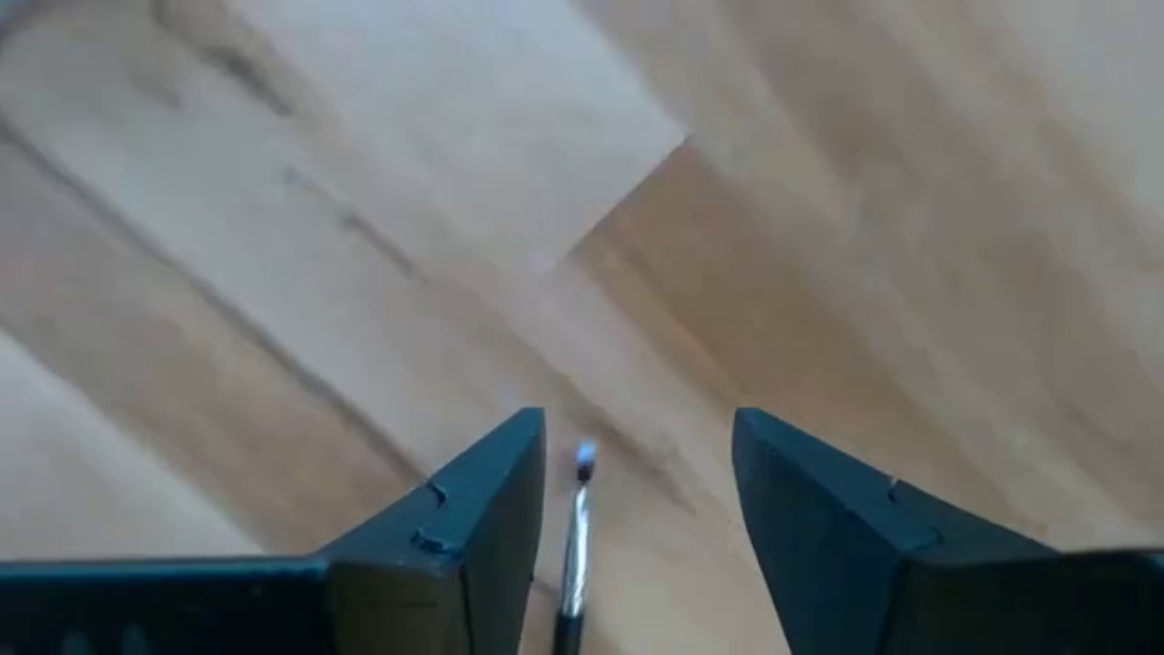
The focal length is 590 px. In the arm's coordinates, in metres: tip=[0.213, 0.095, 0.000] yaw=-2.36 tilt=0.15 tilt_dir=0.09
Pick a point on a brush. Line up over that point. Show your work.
Brush: at (579, 530)
Going straight down, the gripper lands at: (651, 407)
Error right in the picture ≈ -0.015 m
Error up in the picture ≈ -0.029 m
Picture right, in the arm's axes = (cos(yaw), sin(yaw)) = (cos(-2.36), sin(-2.36)) = (-0.710, -0.704)
Picture up, in the arm's axes = (-sin(yaw), cos(yaw)) = (0.704, -0.710)
Move = error right × picture right + error up × picture up = -0.015 × (-0.710, -0.704) + (-0.029) × (0.704, -0.710) = (-0.010, 0.031) m
Goal = tip + move = (0.213, 0.095) + (-0.010, 0.031) = (0.203, 0.126) m
Length of the move = √((-0.010)² + 0.031²) = 0.033 m
Lined up before the move (within 0.02 m)? 0.033 ≥ 0.02, so no
